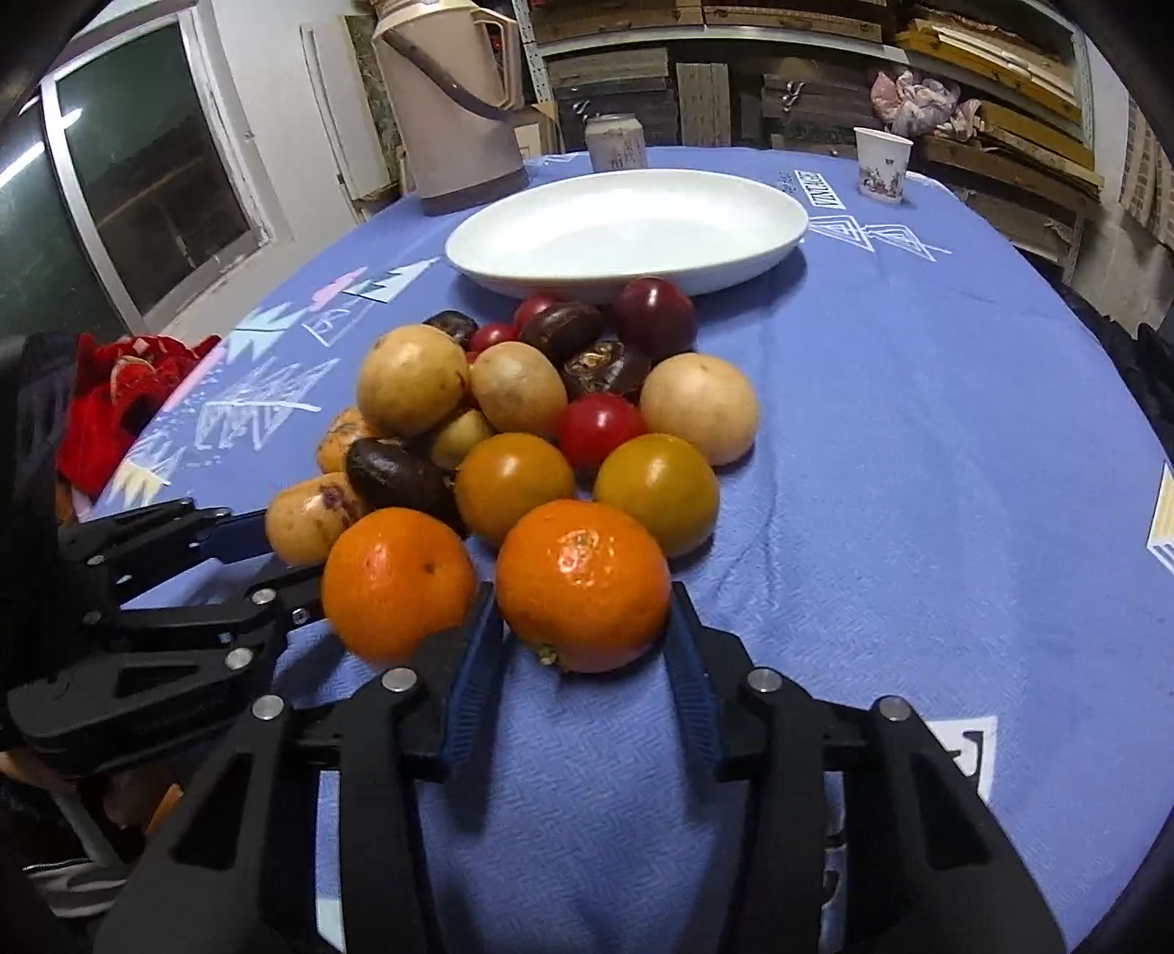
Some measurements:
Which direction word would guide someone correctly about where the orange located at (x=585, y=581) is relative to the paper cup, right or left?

left

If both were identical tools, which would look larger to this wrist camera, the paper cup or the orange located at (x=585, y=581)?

the orange

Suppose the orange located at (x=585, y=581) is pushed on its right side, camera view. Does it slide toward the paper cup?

no

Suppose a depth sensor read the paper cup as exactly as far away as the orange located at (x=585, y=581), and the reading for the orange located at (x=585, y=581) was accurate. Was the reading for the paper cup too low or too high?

too low

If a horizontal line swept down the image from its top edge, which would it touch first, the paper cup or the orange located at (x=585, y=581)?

the paper cup

